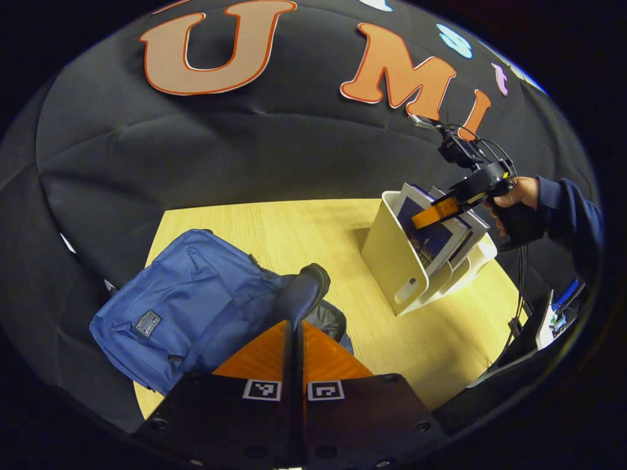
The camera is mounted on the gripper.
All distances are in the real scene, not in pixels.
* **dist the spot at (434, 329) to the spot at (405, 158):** 59.7 centimetres
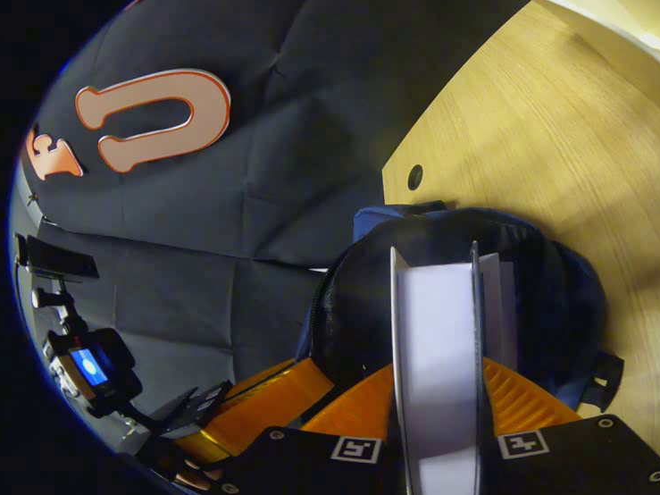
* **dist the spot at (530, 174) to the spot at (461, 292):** 26.4 centimetres
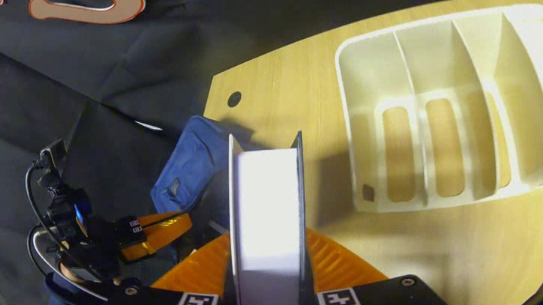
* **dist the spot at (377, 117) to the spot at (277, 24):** 35.5 centimetres
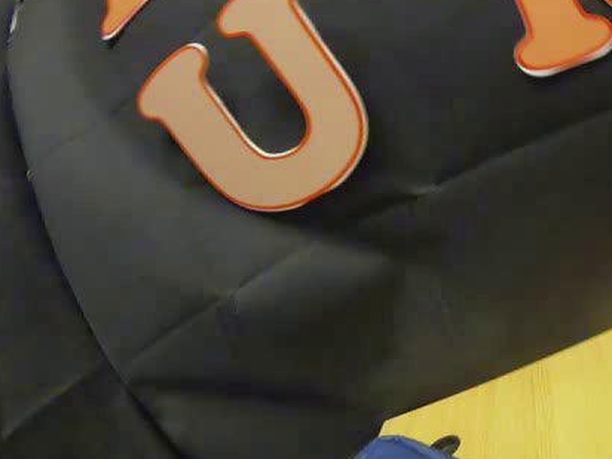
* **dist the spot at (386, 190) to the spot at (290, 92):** 19.2 centimetres
